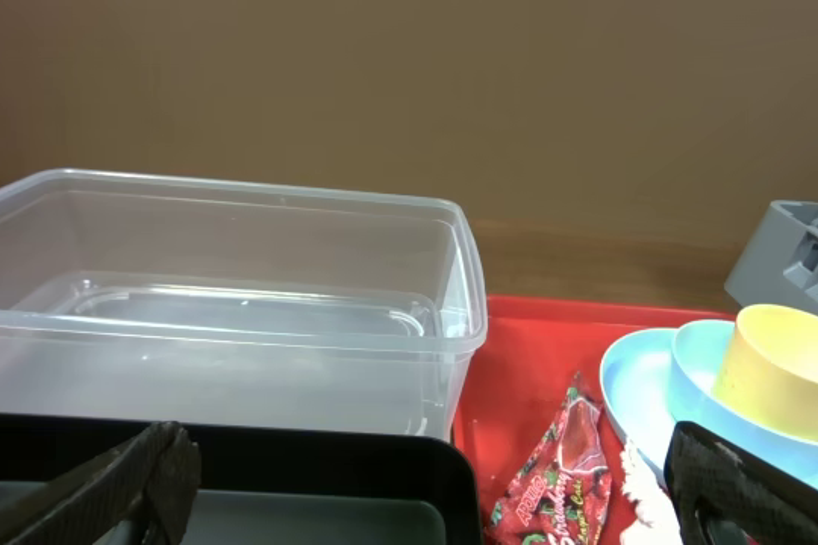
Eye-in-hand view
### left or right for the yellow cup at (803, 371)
That's right.

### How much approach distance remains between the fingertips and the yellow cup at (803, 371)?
Approx. 157mm.

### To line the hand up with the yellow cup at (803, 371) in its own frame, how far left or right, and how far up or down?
You'd move 215mm right and 102mm down.

